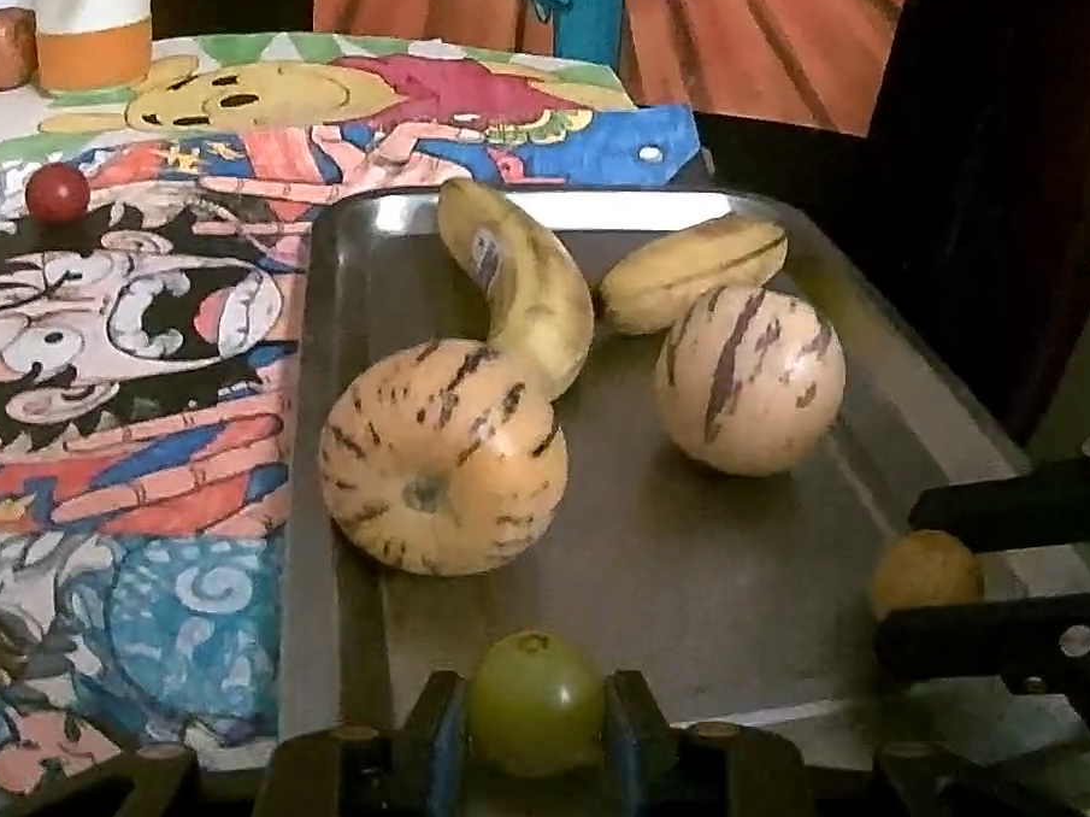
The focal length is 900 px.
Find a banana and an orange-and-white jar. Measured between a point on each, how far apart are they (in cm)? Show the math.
Banana: at (526, 287), depth ~ 25.7 cm
Orange-and-white jar: at (93, 16), depth ~ 44.7 cm
Gap in the image plane ~ 35.0 cm
Depth gap = 44.7 - 25.7 = 19.0 cm
Straight-line distance = sqrt(gap in the image plane**2 + depth gap**2) = sqrt(35.0**2 + 19.0**2) = 39.8 cm
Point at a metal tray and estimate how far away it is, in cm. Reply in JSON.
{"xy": [719, 607], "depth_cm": 20.4}
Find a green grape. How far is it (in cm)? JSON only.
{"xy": [535, 704], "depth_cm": 14.9}
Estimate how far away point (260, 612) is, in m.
0.188
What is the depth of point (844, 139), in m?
0.885
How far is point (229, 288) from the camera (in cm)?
30.3
